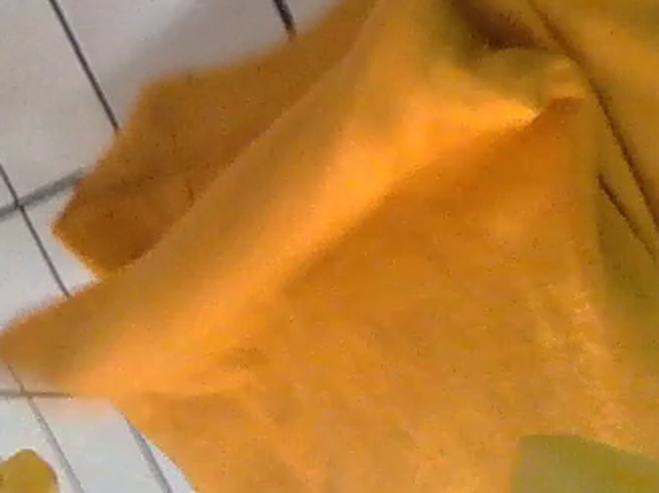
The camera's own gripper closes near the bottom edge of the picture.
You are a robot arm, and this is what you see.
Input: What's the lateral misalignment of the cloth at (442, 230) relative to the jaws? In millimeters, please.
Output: 48mm right
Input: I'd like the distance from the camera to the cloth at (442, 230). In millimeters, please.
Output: 186mm
